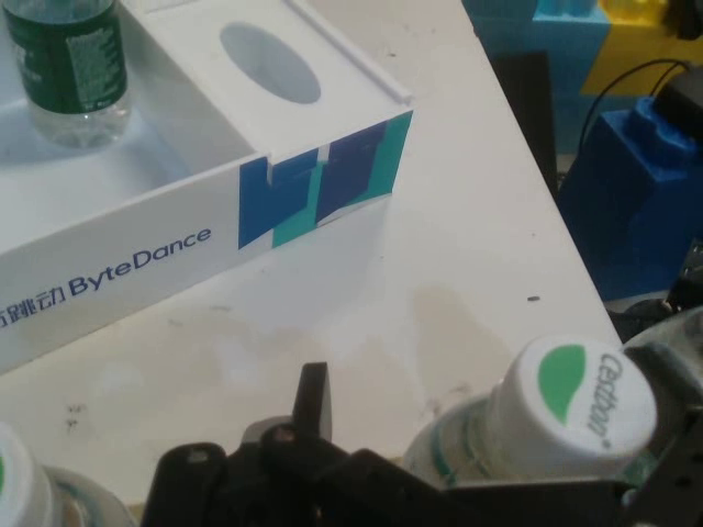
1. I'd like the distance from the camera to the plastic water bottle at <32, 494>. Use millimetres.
116 mm
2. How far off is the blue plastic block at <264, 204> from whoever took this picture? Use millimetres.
366 mm
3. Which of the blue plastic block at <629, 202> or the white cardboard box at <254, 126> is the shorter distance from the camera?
the white cardboard box
